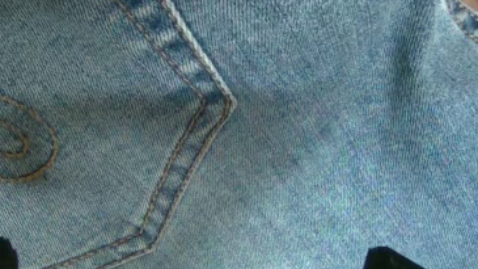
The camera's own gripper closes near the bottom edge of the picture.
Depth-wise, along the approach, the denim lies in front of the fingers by 0.046 m.
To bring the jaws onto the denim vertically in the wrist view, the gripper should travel 0.027 m up.
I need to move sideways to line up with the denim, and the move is 0.009 m left.
